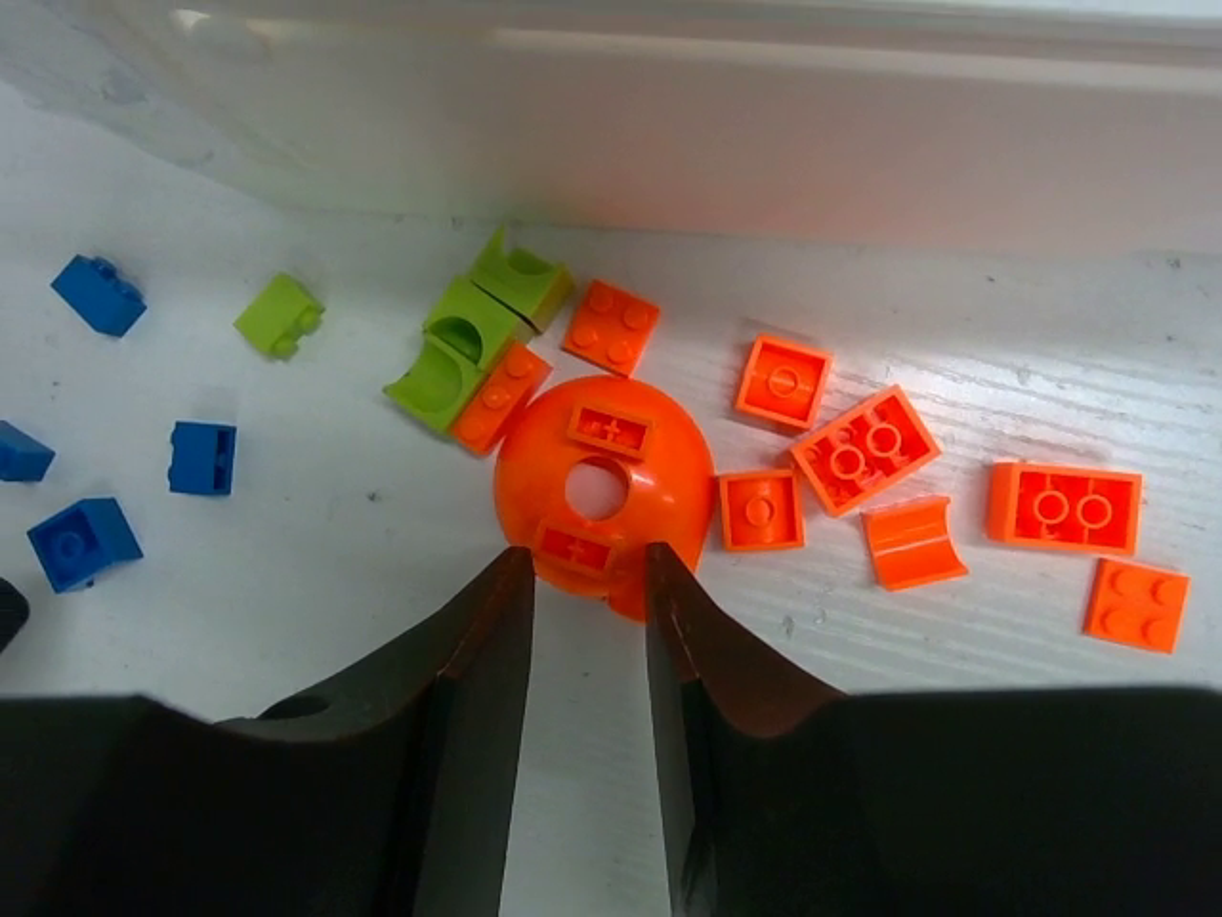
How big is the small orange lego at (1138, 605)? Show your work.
Physical span ≈ 1.7 cm
Endpoints: (1092, 594), (1181, 616)
Span in pixels = √((1181 − 1092)² + (616 − 594)²) = 92 px
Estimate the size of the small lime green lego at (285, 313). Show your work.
Physical span ≈ 1.7 cm
Endpoints: (255, 347), (307, 291)
Span in pixels = √((307 − 255)² + (347 − 291)²) = 76 px
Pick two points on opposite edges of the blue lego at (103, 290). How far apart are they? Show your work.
Physical span ≈ 1.2 cm
Endpoints: (81, 313), (119, 276)
Span in pixels = √((119 − 81)² + (313 − 276)²) = 53 px
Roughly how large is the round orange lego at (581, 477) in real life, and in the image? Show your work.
Physical span ≈ 4.5 cm
Endpoints: (502, 444), (706, 530)
Span in pixels = √((706 − 502)² + (530 − 444)²) = 221 px
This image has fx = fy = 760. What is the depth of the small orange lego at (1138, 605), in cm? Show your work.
Distance from the camera = focal length × physical span ÷ span in pixels = 760 × 1.7 ÷ 92 = 14.0 cm
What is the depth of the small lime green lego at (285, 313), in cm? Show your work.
Distance from the camera = focal length × physical span ÷ span in pixels = 760 × 1.7 ÷ 76 = 17.0 cm
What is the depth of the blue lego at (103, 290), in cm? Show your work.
Distance from the camera = focal length × physical span ÷ span in pixels = 760 × 1.2 ÷ 53 = 17.2 cm
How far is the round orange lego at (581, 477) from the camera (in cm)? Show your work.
Distance from the camera = focal length × physical span ÷ span in pixels = 760 × 4.5 ÷ 221 = 15.5 cm
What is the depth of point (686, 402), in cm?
16.0
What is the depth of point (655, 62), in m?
0.082
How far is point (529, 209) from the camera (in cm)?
15.2
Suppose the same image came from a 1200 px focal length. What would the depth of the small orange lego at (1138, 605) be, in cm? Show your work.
Distance from the camera = focal length × physical span ÷ span in pixels = 1200 × 1.7 ÷ 92 = 22.2 cm
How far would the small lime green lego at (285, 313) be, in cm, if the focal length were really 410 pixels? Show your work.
Distance from the camera = focal length × physical span ÷ span in pixels = 410 × 1.7 ÷ 76 = 9.2 cm
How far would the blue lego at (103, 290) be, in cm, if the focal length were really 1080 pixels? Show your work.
Distance from the camera = focal length × physical span ÷ span in pixels = 1080 × 1.2 ÷ 53 = 24.5 cm
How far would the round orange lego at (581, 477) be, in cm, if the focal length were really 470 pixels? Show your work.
Distance from the camera = focal length × physical span ÷ span in pixels = 470 × 4.5 ÷ 221 = 9.6 cm
